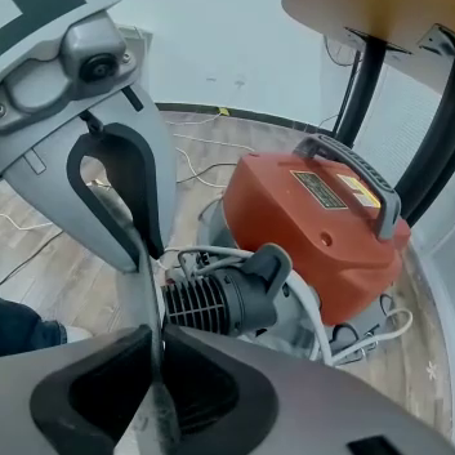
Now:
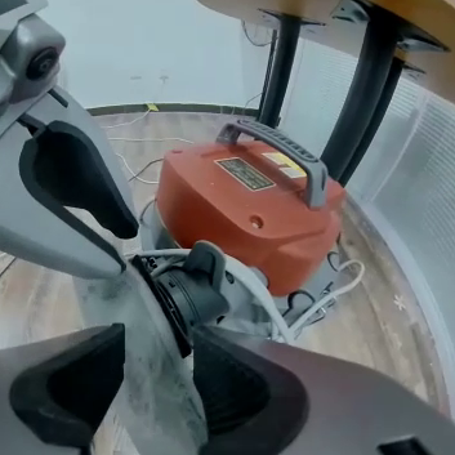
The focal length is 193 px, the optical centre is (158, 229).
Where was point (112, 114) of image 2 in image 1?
[182, 111]
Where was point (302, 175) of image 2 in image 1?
[374, 205]
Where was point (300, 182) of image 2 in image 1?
[372, 211]
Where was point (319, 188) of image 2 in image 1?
[390, 221]
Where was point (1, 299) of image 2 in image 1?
[45, 262]
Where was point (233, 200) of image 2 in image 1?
[306, 213]
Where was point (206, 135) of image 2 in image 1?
[276, 148]
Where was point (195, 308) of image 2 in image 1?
[244, 311]
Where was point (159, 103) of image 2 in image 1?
[231, 108]
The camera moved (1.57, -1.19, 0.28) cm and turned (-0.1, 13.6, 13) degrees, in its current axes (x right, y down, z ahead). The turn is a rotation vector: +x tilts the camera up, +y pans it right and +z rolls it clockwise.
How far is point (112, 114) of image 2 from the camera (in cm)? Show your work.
Match in image 1: (182, 111)
Lens distortion: too large to triangulate
Depth by eye ≈ 168.0 cm
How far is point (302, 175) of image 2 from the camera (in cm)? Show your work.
Match in image 1: (374, 205)
Lens distortion: too large to triangulate
Depth by eye ≈ 20.0 cm
